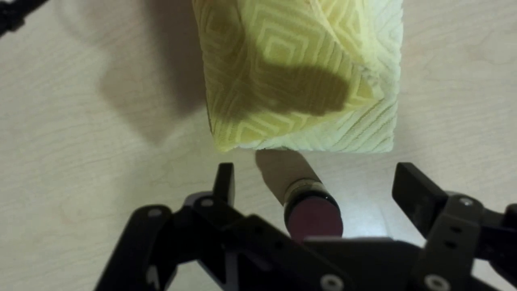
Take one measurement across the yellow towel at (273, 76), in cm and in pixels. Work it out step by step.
Physical size ≈ 18.1 cm
Opposite edges: (205, 76), (399, 76)
Size in pixels = 399 - 205 = 194 px
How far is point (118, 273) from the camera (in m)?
0.081
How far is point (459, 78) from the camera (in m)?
0.293
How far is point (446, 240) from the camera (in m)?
0.087
